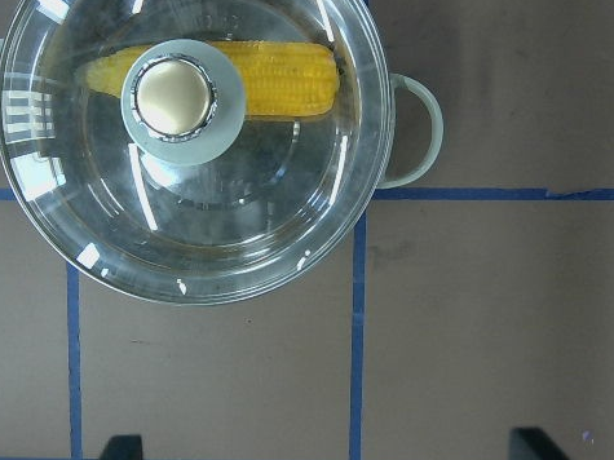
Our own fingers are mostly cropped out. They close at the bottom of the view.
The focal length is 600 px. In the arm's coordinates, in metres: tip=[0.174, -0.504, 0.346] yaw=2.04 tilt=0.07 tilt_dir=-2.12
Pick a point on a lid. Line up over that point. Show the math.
Lid: at (194, 105)
Going straight down, the gripper lands at: (307, 275)
Gap right in the picture ~ -0.059 m
Gap up in the picture ~ 0.114 m
Picture right, in the arm's axes = (cos(yaw), sin(yaw)) = (cos(2.04), sin(2.04)) = (-0.452, 0.892)
Picture up, in the arm's axes = (-sin(yaw), cos(yaw)) = (-0.892, -0.452)
Move = gap right * picture right + gap up * picture up = -0.059 * (-0.452, 0.892) + 0.114 * (-0.892, -0.452) = (-0.075, -0.104) m
Goal = tip + move = (0.174, -0.504) + (-0.075, -0.104) = (0.099, -0.608) m
Length of the move = sqrt((-0.075)**2 + (-0.104)**2) = 0.128 m
Lined up already (within 0.02 m)? 0.128 >= 0.02, so no
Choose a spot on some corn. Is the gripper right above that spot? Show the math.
Corn: at (290, 76)
Going straight down, the gripper lands at: (307, 275)
Gap right in the picture ~ -0.011 m
Gap up in the picture ~ 0.147 m
Picture right, in the arm's axes = (cos(yaw), sin(yaw)) = (cos(2.04), sin(2.04)) = (-0.452, 0.892)
Picture up, in the arm's axes = (-sin(yaw), cos(yaw)) = (-0.892, -0.452)
Move = gap right * picture right + gap up * picture up = -0.011 * (-0.452, 0.892) + 0.147 * (-0.892, -0.452) = (-0.126, -0.076) m
Goal = tip + move = (0.174, -0.504) + (-0.126, -0.076) = (0.048, -0.580) m
Length of the move = sqrt((-0.126)**2 + (-0.076)**2) = 0.147 m
Lined up (within 0.02 m)? 0.147 >= 0.02, so no
